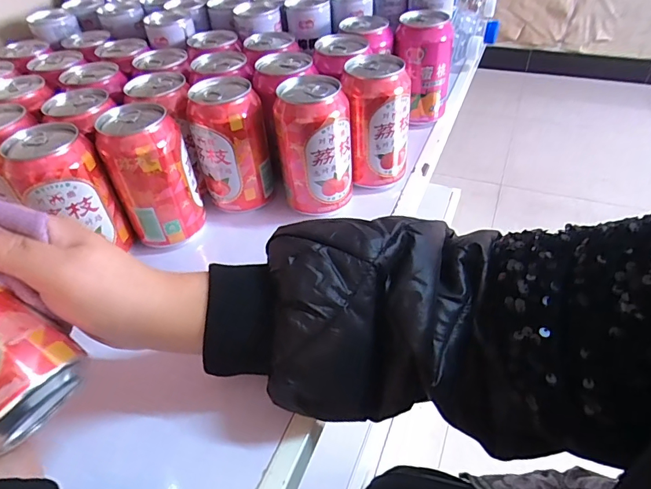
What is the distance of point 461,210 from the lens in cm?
173.6

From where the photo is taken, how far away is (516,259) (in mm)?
252

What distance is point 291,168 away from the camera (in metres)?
0.388

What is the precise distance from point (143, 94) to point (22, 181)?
0.409 ft

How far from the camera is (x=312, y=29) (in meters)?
0.497

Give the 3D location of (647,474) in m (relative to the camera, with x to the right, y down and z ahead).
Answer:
(0.138, 0.098, 0.190)

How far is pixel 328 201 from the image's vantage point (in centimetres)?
40.5

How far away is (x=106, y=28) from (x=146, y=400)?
17.99 inches

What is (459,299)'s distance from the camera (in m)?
0.257

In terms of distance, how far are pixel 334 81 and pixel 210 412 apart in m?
0.271

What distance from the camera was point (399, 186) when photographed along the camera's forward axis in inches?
17.69

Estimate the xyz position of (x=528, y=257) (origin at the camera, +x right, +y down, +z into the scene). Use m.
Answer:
(0.114, 0.007, 0.248)

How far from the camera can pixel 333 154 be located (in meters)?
0.376

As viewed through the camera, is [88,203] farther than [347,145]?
No

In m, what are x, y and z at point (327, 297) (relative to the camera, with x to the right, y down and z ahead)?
(0.001, 0.028, 0.231)

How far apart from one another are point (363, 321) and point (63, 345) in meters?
0.151

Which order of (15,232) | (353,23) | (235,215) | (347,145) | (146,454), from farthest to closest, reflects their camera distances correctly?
(353,23) > (235,215) > (347,145) > (146,454) > (15,232)

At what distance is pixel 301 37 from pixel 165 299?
0.377 meters

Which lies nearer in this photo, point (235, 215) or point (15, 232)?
point (15, 232)

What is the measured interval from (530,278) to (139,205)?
296 millimetres

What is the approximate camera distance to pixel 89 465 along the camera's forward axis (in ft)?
0.857

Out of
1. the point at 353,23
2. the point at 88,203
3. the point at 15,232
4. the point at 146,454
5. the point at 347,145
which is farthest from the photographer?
the point at 353,23

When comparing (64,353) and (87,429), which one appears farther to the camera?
(87,429)
